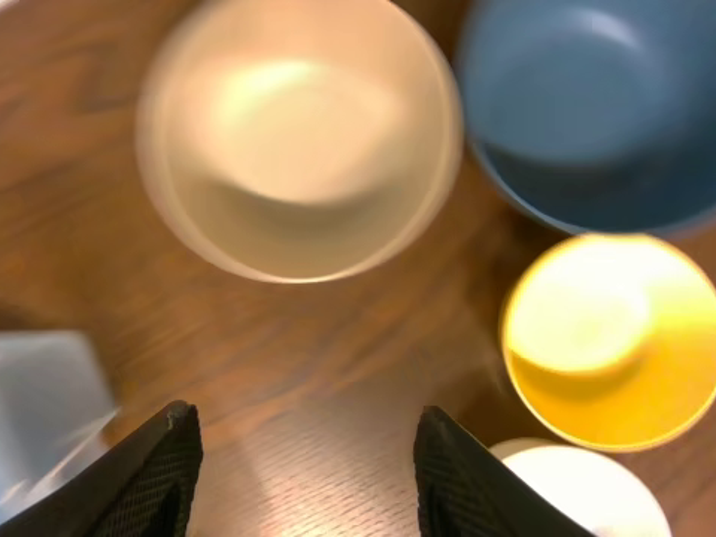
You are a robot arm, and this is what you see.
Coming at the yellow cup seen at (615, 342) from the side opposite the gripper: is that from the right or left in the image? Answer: right
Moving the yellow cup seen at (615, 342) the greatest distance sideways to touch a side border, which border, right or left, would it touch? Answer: left
